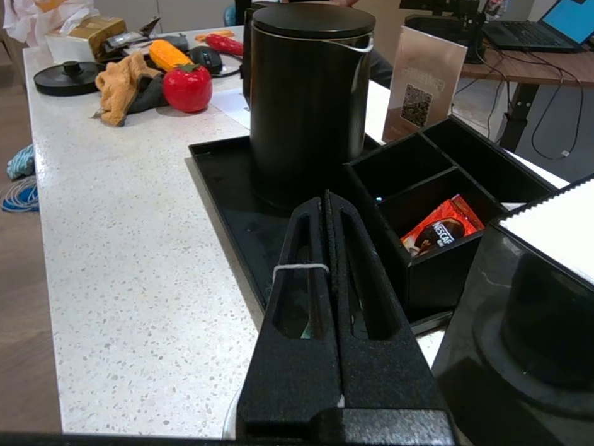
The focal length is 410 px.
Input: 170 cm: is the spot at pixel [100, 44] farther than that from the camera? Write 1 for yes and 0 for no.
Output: 0
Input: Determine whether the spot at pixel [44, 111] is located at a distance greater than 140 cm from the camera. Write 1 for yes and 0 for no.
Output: 0
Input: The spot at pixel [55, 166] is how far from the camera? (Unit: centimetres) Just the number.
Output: 51.7
